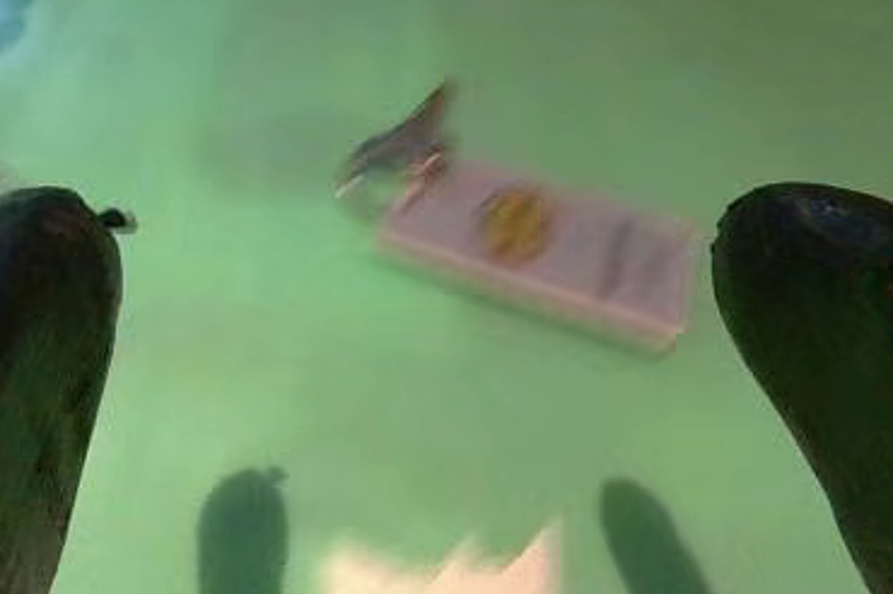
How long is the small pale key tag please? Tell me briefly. around 84 mm
